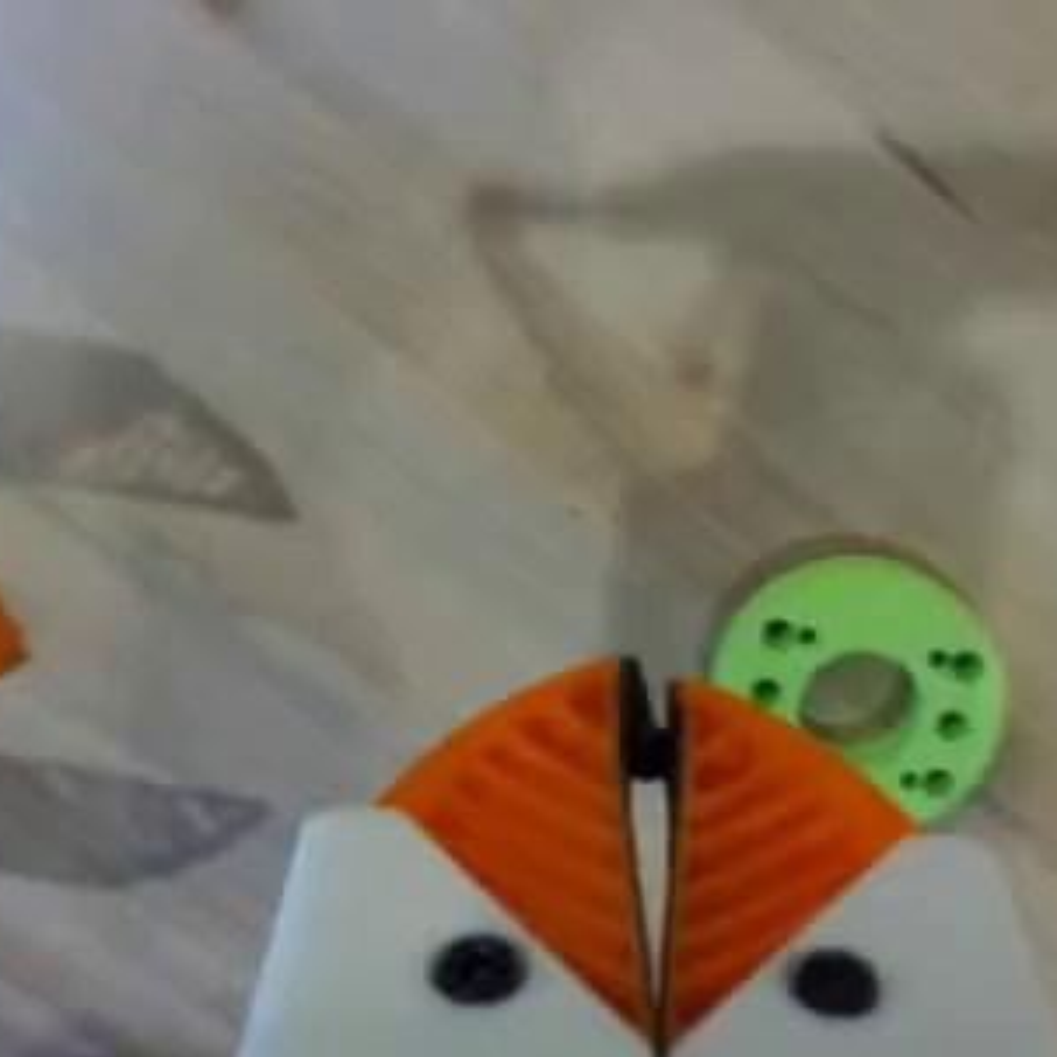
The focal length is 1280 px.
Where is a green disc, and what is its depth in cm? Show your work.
Pixel: (862, 684)
Edges: (759, 585), (997, 746)
Span in the image = sqrt((997 - 759)^2 + (746 - 585)^2) = 287 px
Actual span ≈ 9.1 cm
Distance from the camera = focal length * actual span / span in the image = 1280 * 9.1 / 287 = 40.6 cm
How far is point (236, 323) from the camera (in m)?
0.377
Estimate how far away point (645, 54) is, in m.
0.353
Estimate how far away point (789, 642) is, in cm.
38.9
